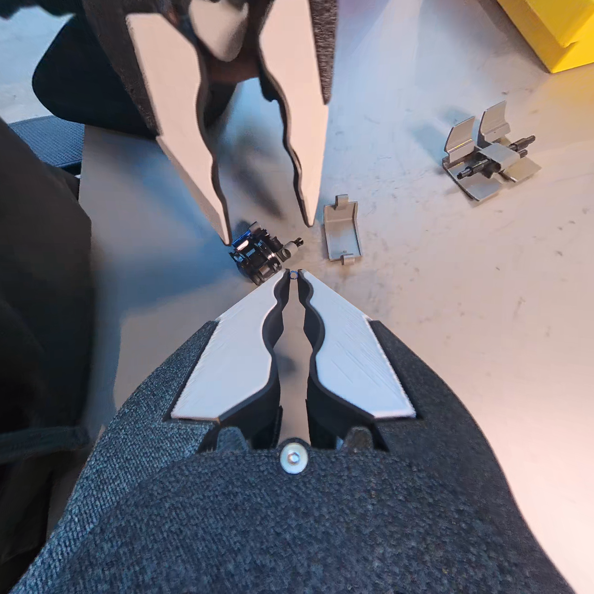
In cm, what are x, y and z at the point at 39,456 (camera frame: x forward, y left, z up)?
(14.1, 14.6, -9.0)

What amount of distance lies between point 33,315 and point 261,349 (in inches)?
5.72

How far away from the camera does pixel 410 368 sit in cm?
7.6

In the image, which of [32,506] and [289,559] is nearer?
[289,559]

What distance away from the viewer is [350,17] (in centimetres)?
24.2

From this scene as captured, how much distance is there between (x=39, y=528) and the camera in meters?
0.144

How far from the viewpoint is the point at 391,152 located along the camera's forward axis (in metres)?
0.200

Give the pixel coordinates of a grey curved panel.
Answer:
(342, 234)

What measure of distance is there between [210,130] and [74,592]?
0.868 ft

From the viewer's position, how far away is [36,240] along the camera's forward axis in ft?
0.483

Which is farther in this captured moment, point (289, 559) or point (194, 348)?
point (194, 348)

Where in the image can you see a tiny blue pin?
(293,275)

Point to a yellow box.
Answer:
(553, 32)

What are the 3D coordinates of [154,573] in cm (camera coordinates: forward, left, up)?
(3.8, 2.2, -4.2)

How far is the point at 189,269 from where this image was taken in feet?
0.607

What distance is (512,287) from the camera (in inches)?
6.55

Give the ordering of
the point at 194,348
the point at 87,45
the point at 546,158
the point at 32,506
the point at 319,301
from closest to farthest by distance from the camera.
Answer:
1. the point at 194,348
2. the point at 319,301
3. the point at 32,506
4. the point at 546,158
5. the point at 87,45

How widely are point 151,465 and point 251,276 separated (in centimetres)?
11.8

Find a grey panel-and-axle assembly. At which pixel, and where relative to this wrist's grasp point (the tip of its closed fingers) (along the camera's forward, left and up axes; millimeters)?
(488, 161), offset (25, -137, 83)

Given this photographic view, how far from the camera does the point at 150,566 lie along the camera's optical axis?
0.039 meters

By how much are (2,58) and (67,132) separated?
1.530 metres
